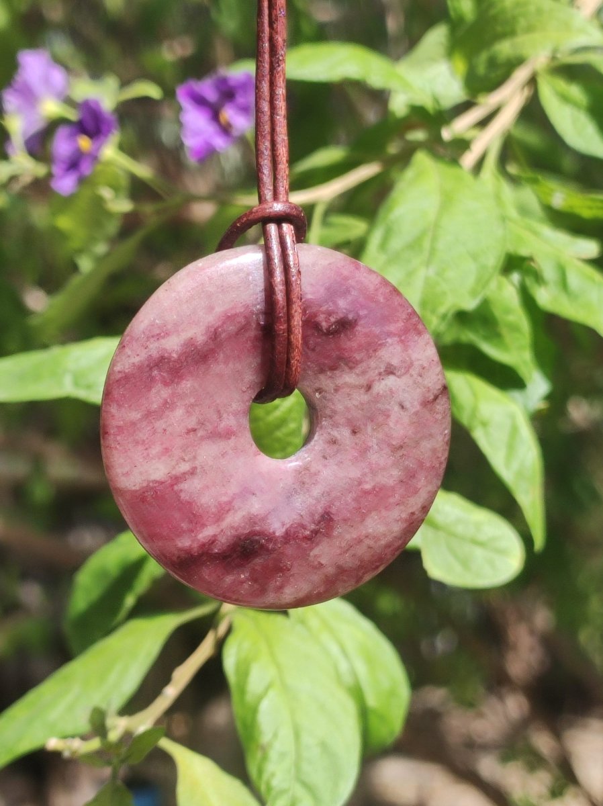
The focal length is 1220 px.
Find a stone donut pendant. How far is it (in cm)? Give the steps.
Location: (221, 460)
Opposite edges: (182, 579), (373, 273)
Size in pixels = √((373 - 182)² + (579 - 273)²) = 361 px
Real size ≈ 4.0 cm
Depth = focal length × real size / size in pixels = 1220 × 4.0 / 361 = 13.5 cm
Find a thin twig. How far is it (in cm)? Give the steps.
Location: (160, 701)
Opposite edges: (66, 756), (234, 609)
Size in pixels = √((234 - 66)² + (756 - 609)²) = 223 px
Real size ≈ 3.1 cm
Depth = focal length × real size / size in pixels = 1220 × 3.1 / 223 = 17.0 cm
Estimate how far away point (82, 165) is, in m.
0.20
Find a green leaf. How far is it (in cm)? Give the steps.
Location: (438, 238)
Opposite edges: (429, 154), (440, 326)
Size in pixels = √((440 - 429)² + (326 - 154)²) = 172 px
Real size ≈ 2.4 cm
Depth = focal length × real size / size in pixels = 1220 × 2.4 / 172 = 17.0 cm
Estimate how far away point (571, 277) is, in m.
0.18
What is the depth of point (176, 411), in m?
0.13
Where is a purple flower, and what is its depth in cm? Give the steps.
Location: (80, 146)
Opposite edges: (56, 191), (101, 105)
Size in pixels = √((101 - 56)² + (191 - 105)²) = 97 px
Real size ≈ 1.6 cm
Depth = focal length × real size / size in pixels = 1220 × 1.6 / 97 = 20.1 cm
